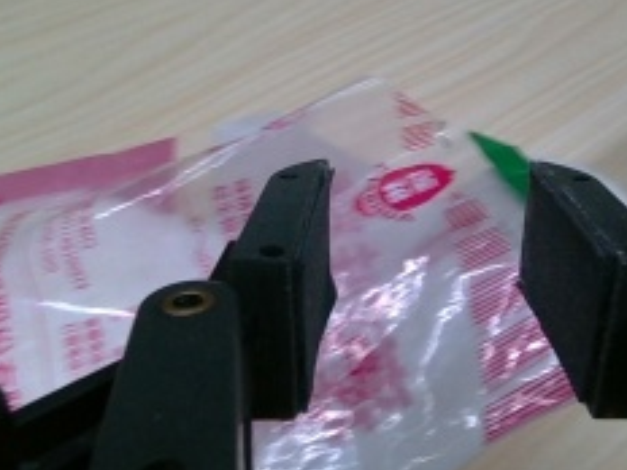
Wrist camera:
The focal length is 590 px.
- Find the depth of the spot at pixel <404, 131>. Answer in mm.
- about 173 millimeters
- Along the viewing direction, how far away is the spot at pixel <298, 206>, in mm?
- about 91 millimeters
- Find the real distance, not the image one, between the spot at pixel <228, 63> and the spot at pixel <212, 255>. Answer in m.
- about 0.141 meters
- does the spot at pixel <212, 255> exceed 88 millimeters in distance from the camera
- yes
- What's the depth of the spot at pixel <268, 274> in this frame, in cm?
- about 7.8 centimeters
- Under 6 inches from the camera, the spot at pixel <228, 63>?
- no
